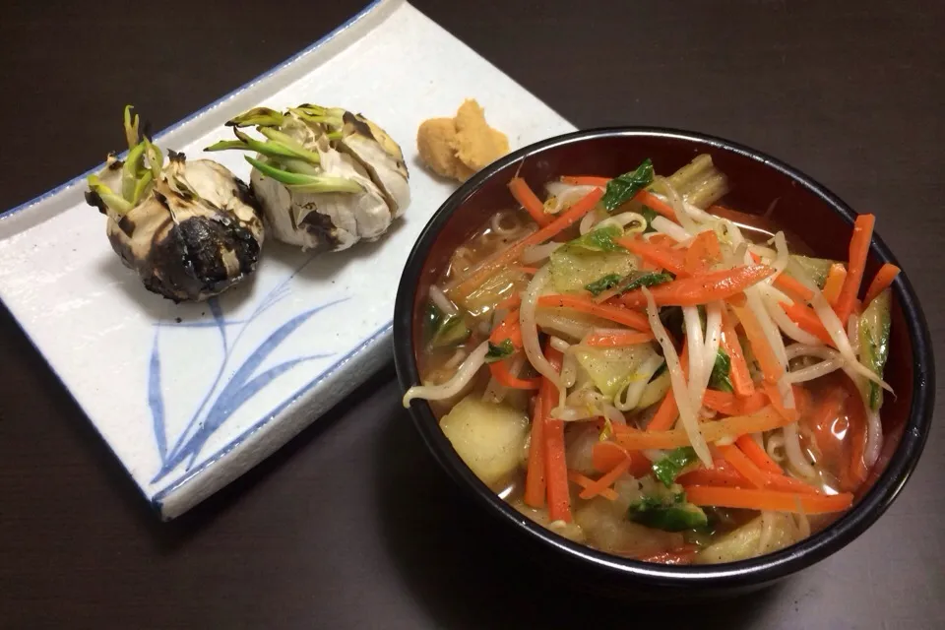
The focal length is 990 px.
As for the cabbage piece at column 875, row 344 and the bowl rim at column 665, row 571, the farther away is the cabbage piece.
To fit around the bowl rim at column 665, row 571, the fingers should spread 14 centimetres.
The length of the shredded carrot at column 706, row 428 is about 5 centimetres.
